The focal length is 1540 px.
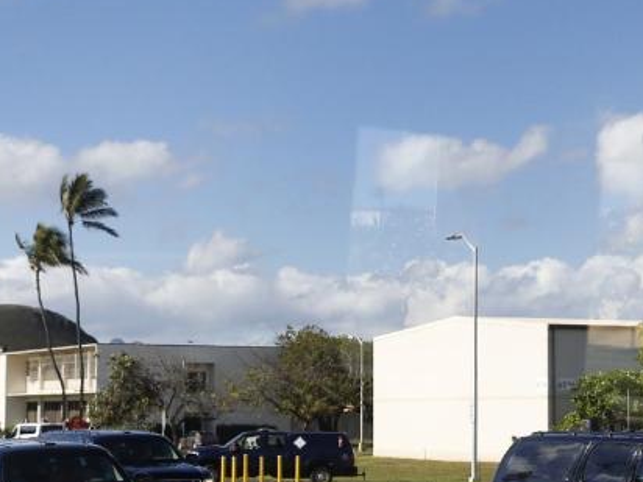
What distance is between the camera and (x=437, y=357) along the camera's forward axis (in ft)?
241

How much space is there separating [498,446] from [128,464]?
44.3m

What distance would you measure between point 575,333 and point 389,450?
15.8 meters

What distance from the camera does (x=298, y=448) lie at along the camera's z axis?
5098 cm

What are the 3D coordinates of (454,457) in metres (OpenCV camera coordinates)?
(6.28, 10.20, 72.22)

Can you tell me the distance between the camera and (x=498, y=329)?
68646 millimetres

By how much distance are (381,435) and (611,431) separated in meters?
63.5

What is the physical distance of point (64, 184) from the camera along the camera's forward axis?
252ft

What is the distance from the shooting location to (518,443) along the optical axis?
16.5 m

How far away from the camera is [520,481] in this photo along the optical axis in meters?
16.2

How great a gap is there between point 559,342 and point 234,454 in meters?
19.9

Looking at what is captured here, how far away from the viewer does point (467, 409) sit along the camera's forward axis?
70.8m

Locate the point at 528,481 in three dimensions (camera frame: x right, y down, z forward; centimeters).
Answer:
(217, 252, 1606)

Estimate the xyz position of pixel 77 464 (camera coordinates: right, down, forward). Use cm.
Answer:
(-289, 265, 1824)

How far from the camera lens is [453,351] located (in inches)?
2840

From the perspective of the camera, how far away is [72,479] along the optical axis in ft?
59.0
